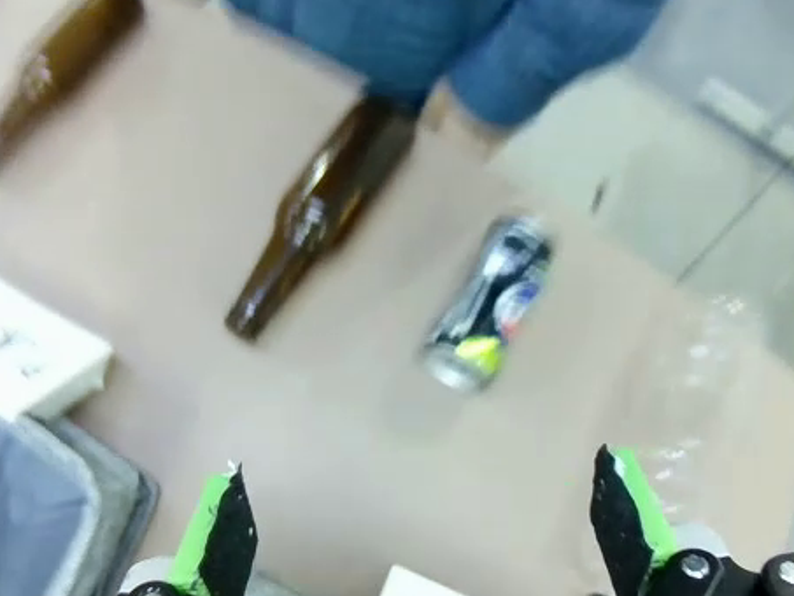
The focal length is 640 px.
The width of the dark can is 1.8 in.
The maximum extent of the dark can is roughly 5.0 in.
Measured from the camera, the dark can is 16.2 in away.
